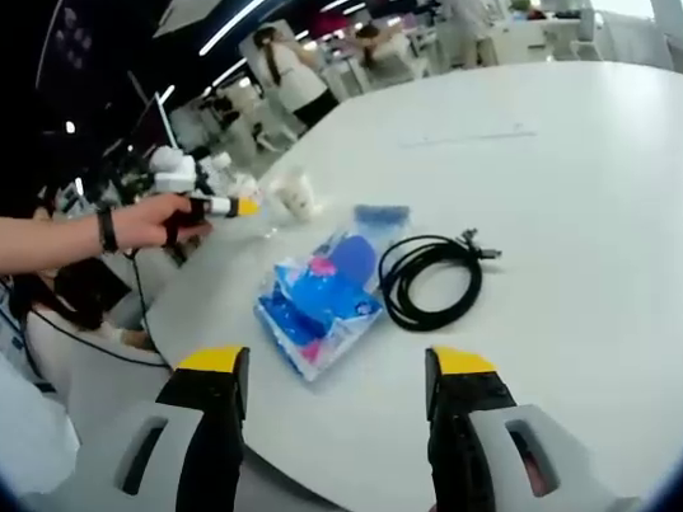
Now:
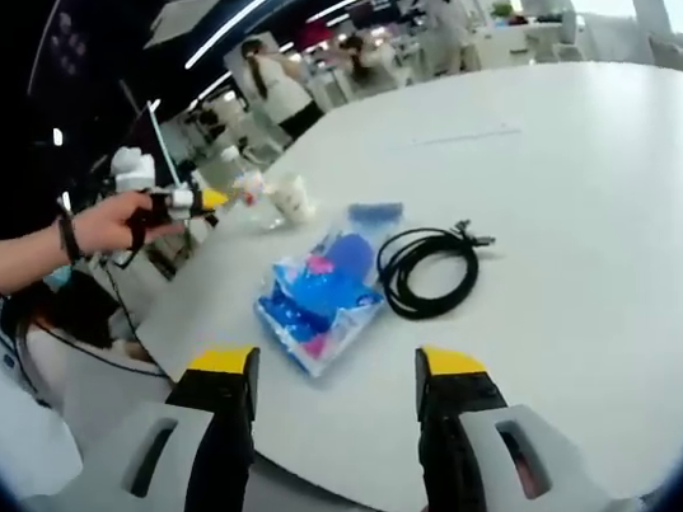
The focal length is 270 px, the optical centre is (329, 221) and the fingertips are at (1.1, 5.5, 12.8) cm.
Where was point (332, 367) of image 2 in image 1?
[327, 373]
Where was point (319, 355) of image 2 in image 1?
[315, 360]
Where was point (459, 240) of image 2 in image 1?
[465, 250]
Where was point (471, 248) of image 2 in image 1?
[476, 260]
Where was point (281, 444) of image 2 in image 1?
[274, 444]
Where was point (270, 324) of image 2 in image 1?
[269, 325]
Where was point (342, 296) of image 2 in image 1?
[342, 302]
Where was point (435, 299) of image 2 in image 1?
[436, 312]
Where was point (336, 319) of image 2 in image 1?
[332, 328]
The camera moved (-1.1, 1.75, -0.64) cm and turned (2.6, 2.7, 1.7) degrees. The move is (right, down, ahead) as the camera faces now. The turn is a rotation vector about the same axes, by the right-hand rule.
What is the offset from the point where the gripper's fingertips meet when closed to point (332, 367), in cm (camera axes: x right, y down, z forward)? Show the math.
Same point in image 1: (327, 373)
Lens distortion: too large to triangulate
Estimated depth ≈ 24.0 cm
Right of the camera ≈ 0.3 cm
Down from the camera ≈ 14.5 cm
Offset = (right, down, depth) - fingertips = (0.3, 14.5, 24.0) - (1.1, 5.5, 12.8) = (-0.8, 9.0, 11.2) cm
Between the fingers? no
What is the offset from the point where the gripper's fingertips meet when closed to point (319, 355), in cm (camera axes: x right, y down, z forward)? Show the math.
Same point in image 1: (315, 360)
Lens distortion: too large to triangulate
Estimated depth ≈ 22.2 cm
Right of the camera ≈ -0.9 cm
Down from the camera ≈ 12.0 cm
Offset = (right, down, depth) - fingertips = (-0.9, 12.0, 22.2) - (1.1, 5.5, 12.8) = (-2.0, 6.5, 9.4) cm
Between the fingers? no
